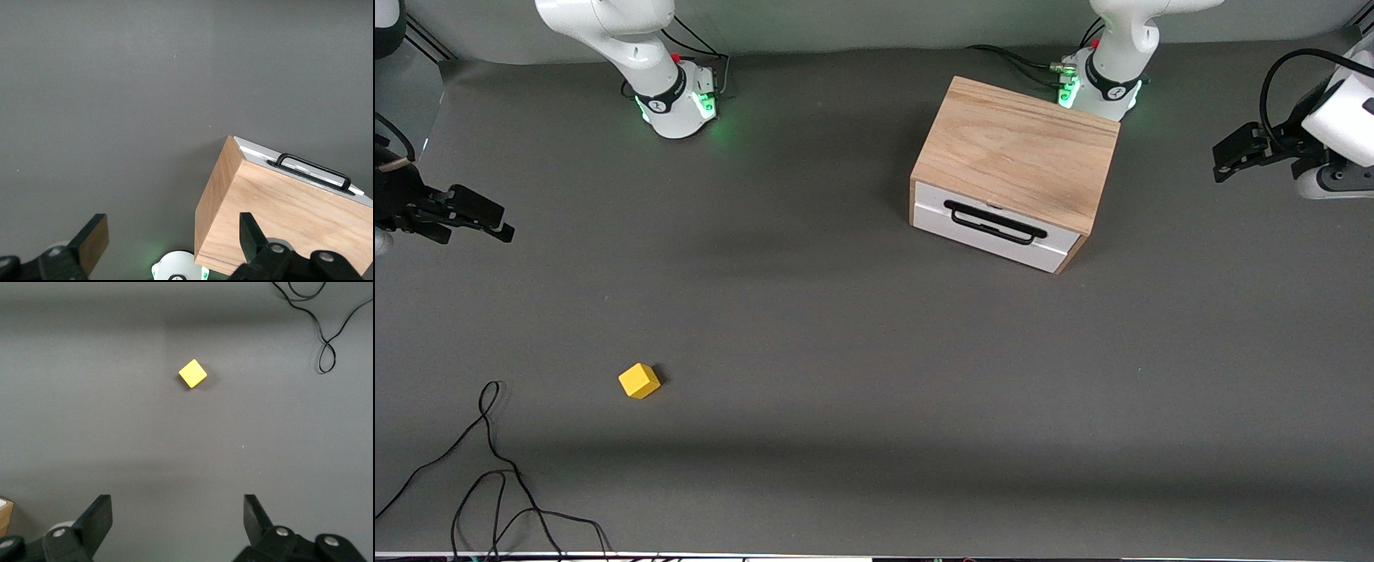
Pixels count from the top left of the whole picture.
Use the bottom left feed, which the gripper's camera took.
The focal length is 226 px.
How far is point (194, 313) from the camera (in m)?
0.572
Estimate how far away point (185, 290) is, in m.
0.566
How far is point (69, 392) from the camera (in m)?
0.622
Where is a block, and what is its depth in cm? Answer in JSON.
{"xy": [192, 373], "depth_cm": 54.4}
